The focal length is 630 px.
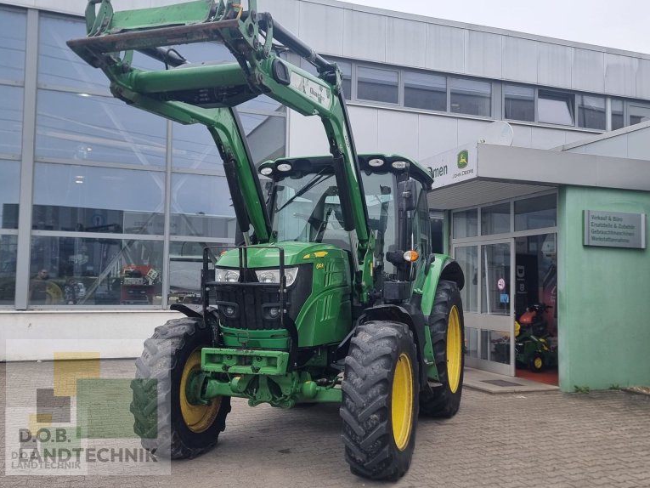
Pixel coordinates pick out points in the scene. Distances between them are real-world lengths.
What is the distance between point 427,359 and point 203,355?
234 cm

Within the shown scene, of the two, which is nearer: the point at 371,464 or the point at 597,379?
the point at 371,464

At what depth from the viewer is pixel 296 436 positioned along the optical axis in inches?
244

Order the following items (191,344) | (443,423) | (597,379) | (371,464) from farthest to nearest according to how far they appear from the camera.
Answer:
(597,379) → (443,423) → (191,344) → (371,464)

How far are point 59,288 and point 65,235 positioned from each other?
0.96 m

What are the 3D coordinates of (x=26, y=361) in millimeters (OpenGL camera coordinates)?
(-5167, -2039, -10993)

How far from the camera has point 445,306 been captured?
6.96m

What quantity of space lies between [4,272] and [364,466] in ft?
29.1

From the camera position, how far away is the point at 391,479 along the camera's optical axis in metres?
4.73

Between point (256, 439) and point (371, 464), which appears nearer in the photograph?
point (371, 464)

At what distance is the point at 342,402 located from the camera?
469 cm

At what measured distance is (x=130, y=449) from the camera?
5.65m

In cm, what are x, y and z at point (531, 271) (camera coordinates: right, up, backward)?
(374, -50, -1149)

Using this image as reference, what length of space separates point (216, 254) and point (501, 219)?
17.1 feet

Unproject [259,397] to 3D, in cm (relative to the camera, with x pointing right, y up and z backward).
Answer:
(-54, -125, -520)

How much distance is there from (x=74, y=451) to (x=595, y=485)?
14.1ft

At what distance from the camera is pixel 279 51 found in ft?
17.3

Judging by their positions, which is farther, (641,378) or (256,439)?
(641,378)

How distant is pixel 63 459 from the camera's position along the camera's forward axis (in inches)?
208

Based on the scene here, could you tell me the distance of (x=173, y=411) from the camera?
5212mm

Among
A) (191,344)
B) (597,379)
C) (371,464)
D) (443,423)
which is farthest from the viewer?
(597,379)

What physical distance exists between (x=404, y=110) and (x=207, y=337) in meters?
9.42

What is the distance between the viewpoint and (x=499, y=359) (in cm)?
1029
